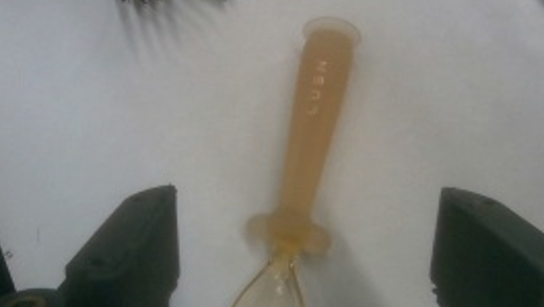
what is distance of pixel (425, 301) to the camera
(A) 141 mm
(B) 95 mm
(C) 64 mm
(A)

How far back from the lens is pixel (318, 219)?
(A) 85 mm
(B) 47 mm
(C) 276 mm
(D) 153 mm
(D)

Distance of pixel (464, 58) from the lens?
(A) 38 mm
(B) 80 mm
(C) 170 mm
(C)

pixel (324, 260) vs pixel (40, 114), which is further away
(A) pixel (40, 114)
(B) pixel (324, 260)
(A)

